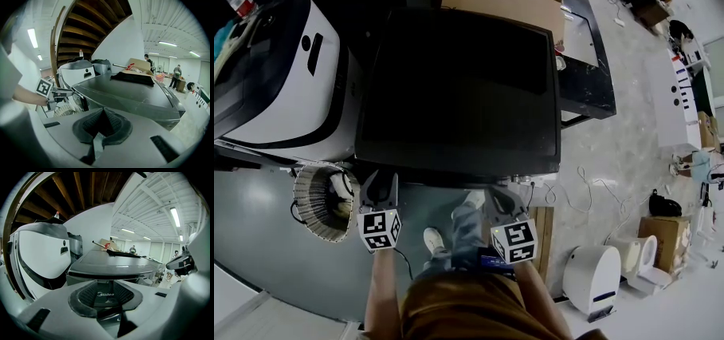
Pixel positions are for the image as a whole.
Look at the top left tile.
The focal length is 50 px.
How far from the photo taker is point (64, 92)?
0.21 metres

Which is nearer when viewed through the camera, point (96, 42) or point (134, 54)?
point (134, 54)

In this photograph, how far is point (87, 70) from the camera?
70.4 cm

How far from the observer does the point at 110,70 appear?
132.3 cm

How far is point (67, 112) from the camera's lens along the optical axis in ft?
2.35

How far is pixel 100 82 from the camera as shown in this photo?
0.36m

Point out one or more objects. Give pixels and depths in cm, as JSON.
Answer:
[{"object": "dark cloth", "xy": [133, 78], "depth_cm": 35.8}]

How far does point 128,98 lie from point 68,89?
1.095 feet

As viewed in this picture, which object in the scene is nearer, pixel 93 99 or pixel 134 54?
pixel 93 99

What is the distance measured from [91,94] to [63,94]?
0.15 m

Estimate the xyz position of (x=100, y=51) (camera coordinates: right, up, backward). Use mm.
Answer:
(-146, 1093, -1532)

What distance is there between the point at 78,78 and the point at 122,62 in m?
1.28

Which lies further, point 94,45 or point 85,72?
point 94,45

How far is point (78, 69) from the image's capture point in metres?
0.59

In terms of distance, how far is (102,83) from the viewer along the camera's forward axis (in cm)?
34.3

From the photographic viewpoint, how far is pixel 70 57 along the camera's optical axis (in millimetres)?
1315

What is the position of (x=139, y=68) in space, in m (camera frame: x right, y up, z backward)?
(0.829, 0.367, -1.041)

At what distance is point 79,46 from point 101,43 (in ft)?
2.36
